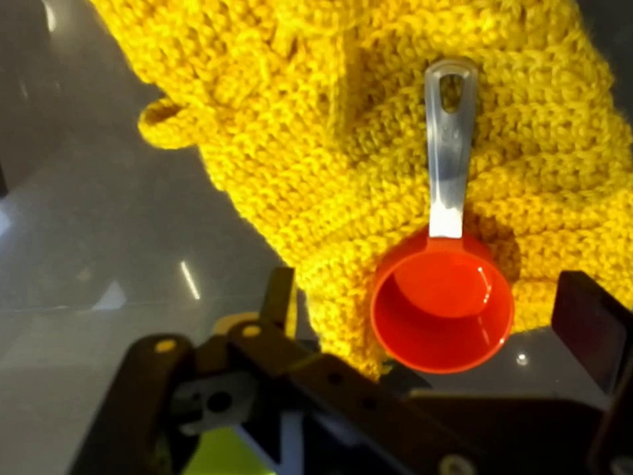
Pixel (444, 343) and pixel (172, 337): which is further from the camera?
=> Pixel (444, 343).
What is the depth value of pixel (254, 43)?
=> ~0.182m.
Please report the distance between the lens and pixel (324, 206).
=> ~0.228m.
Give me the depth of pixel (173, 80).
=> ~0.195m.
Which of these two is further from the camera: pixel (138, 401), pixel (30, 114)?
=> Pixel (30, 114).
